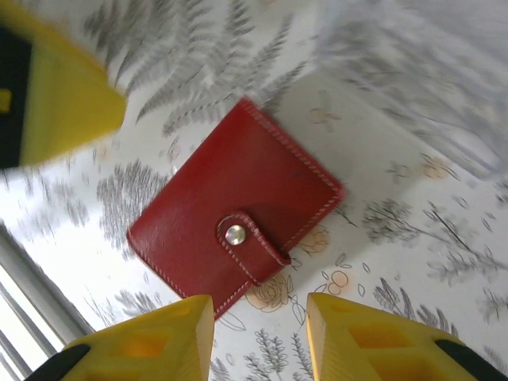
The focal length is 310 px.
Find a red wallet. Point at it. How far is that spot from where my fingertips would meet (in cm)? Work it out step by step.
Where the fingertips would meet: pixel (260, 308), depth ≈ 9.3 cm
Red wallet: pixel (217, 232), depth ≈ 15.8 cm
Forward = object depth − fingertip depth = 15.8 − 9.3 = 6.5 cm
Right of the fingertips ≈ -2.1 cm
Down from the fingertips ≈ -1.4 cm
Total distance = √(forward² + right² + down²) = √(6.5² + (-2.1)² + (-1.4)²) = 7.0 cm
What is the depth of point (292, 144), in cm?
15.3
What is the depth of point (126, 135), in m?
0.202
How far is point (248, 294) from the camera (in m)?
0.179
